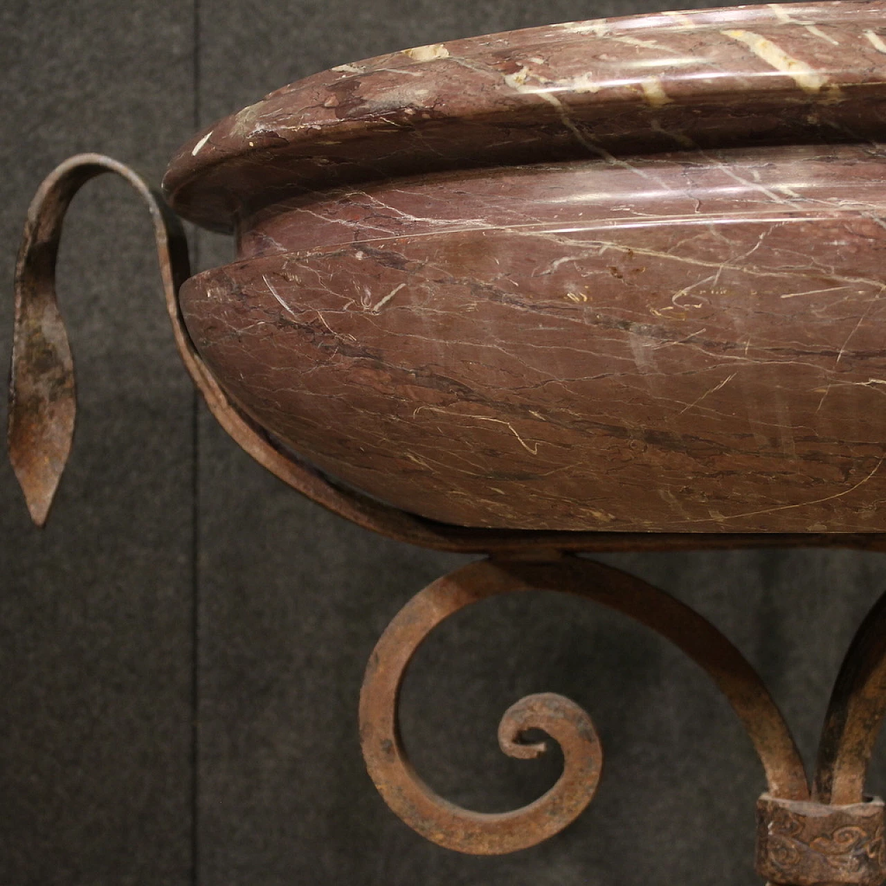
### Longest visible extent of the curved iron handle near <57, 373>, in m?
Somewhere around 0.260 m.

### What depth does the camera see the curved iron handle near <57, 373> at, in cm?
Depth: 90.7 cm.

